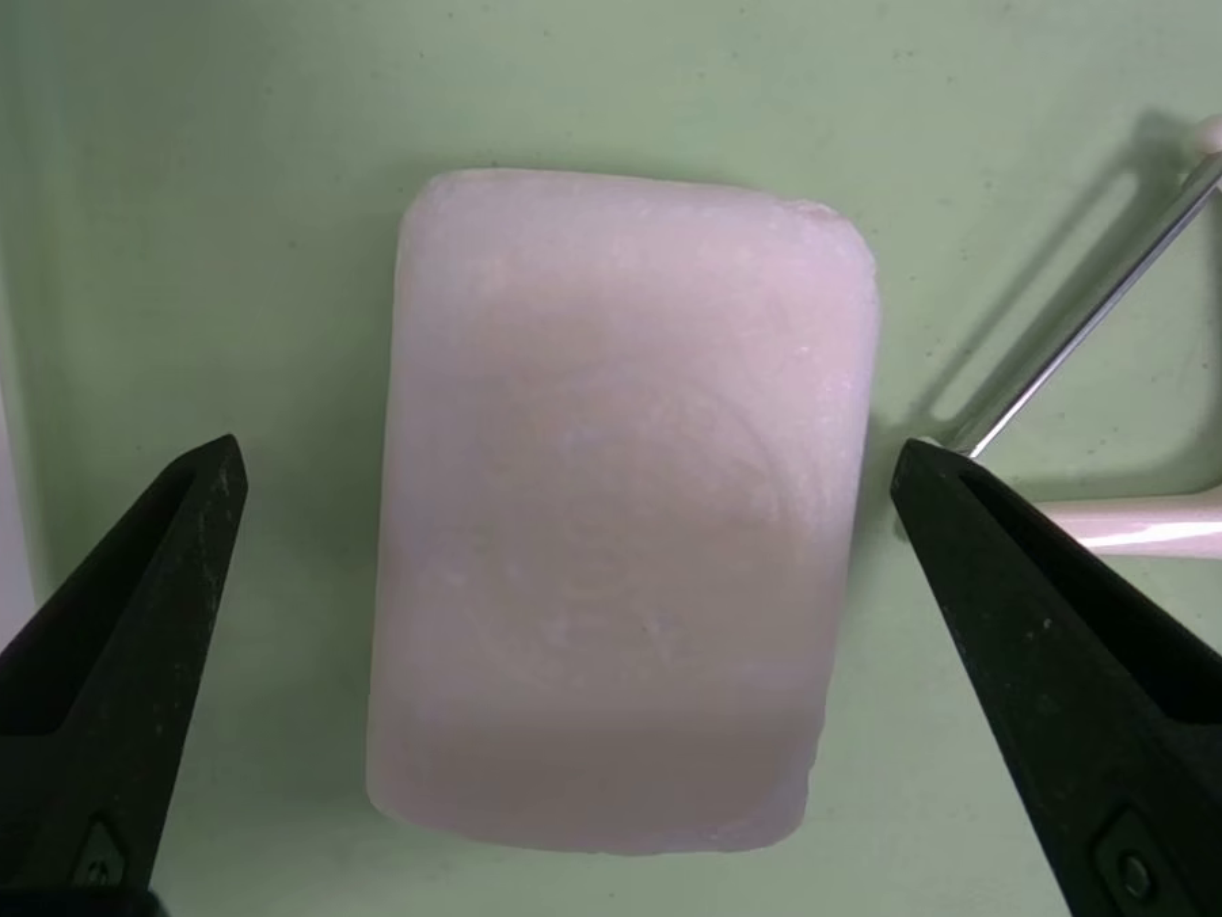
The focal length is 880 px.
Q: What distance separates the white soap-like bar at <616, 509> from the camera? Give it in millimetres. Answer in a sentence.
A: In this image, the depth of the white soap-like bar at <616, 509> is roughly 110 mm.
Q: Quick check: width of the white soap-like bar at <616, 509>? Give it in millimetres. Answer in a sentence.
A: The width across the white soap-like bar at <616, 509> works out to 60 mm.
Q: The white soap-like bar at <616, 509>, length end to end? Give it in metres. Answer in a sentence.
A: The longest visible dimension of the white soap-like bar at <616, 509> is 0.087 m.
